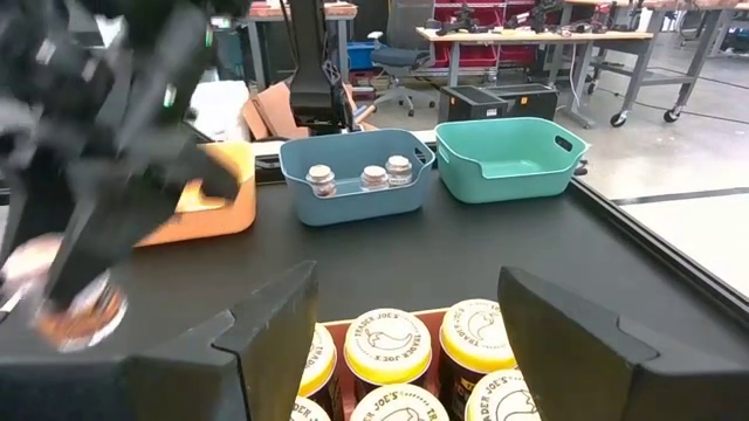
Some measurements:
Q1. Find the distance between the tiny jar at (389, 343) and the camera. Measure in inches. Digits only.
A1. 8.3

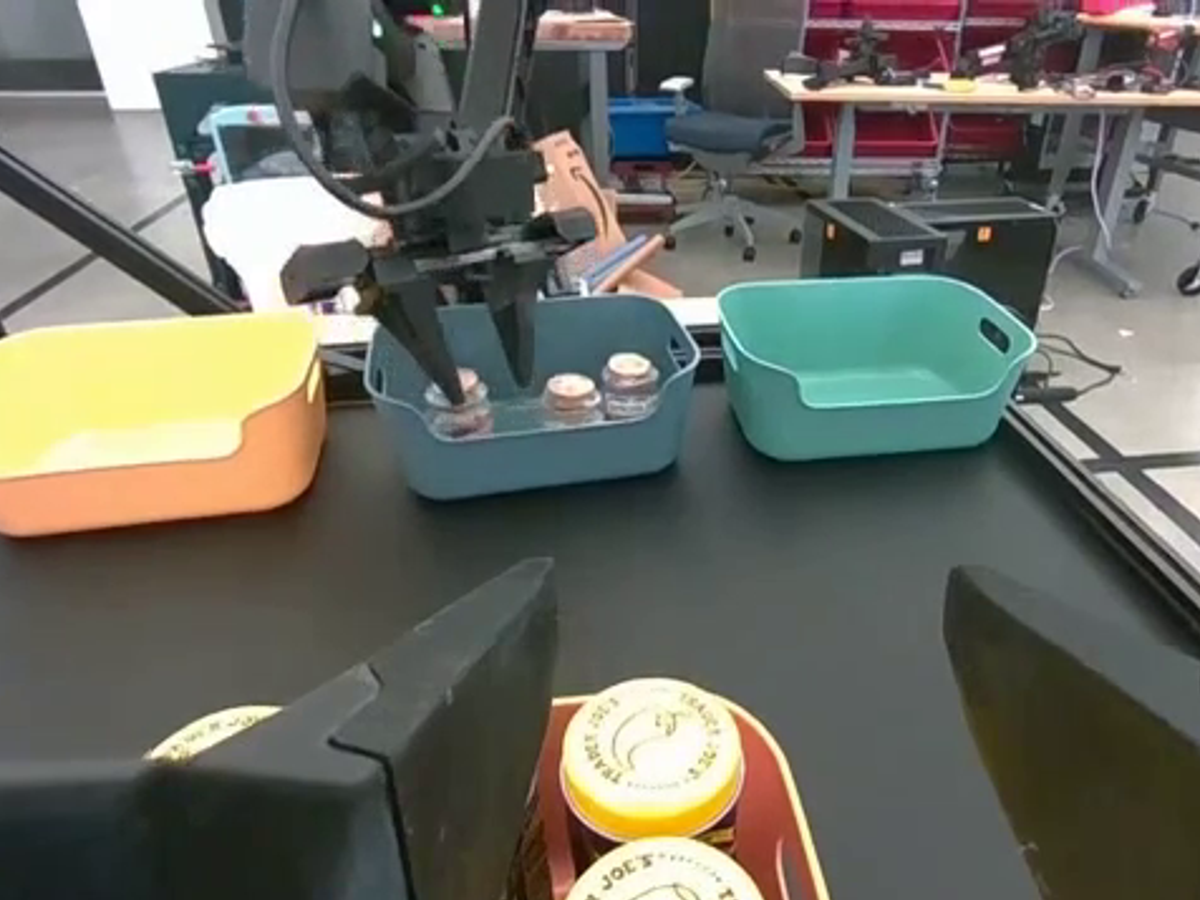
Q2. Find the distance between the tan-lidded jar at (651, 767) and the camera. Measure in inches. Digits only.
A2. 8.4

